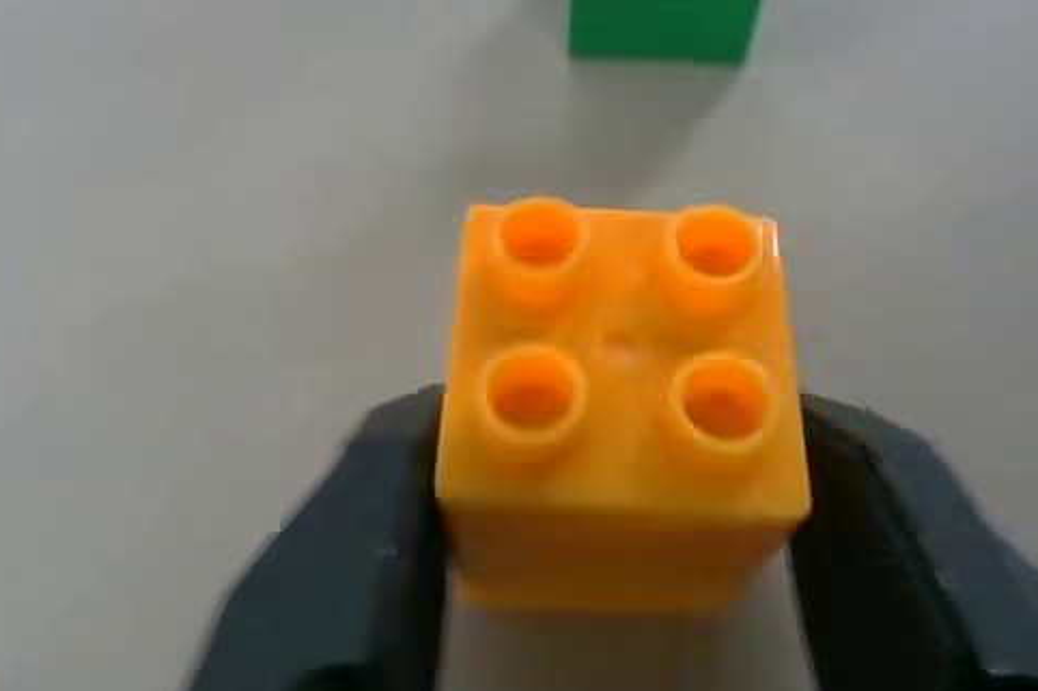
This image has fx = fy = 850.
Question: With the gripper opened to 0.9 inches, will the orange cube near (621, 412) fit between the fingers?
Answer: no

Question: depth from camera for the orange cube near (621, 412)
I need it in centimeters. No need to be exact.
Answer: 8

